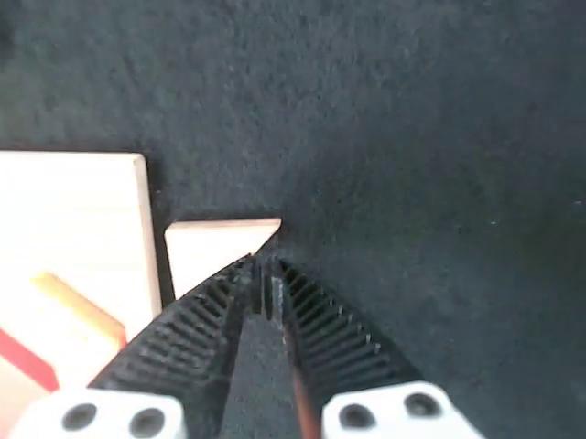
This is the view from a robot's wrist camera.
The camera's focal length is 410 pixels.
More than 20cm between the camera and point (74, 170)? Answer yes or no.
No.
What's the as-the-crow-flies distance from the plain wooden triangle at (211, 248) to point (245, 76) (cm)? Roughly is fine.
Measured point to point, the plain wooden triangle at (211, 248) and point (245, 76) are 5cm apart.
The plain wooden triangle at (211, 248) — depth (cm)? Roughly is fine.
The z-distance from the camera to the plain wooden triangle at (211, 248) is 13cm.
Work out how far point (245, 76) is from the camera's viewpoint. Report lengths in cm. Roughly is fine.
Seen from the camera, point (245, 76) lies at a depth of 12cm.
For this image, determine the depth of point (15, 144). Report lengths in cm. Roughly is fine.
The depth of point (15, 144) is 13cm.
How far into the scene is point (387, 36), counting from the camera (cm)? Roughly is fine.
The estimated depth of point (387, 36) from the camera is 11cm.
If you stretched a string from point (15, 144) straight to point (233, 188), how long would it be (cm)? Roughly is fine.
A straight line from point (15, 144) to point (233, 188) would be 7cm long.
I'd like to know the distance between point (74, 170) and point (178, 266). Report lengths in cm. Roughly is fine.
The segment joining point (74, 170) and point (178, 266) has a length of 4cm.
